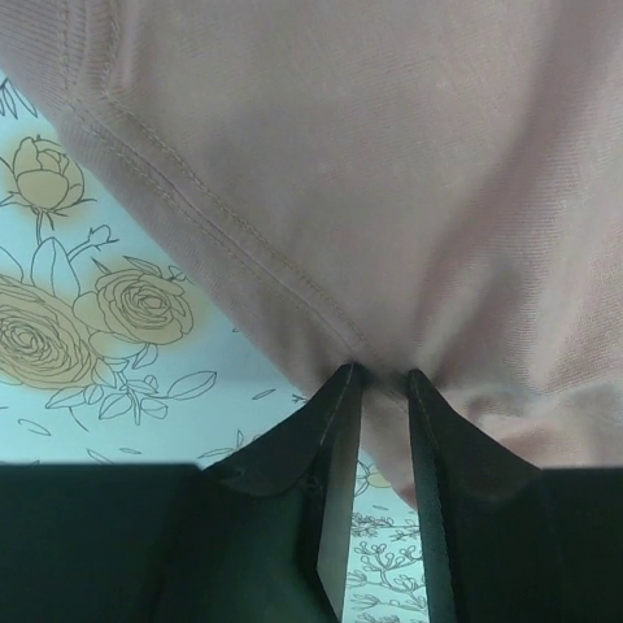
| sideways alignment to the pink sleeve cloth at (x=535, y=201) | Right: 3.6 centimeters |
| the pink sleeve cloth depth (from camera) | 11.7 centimeters |
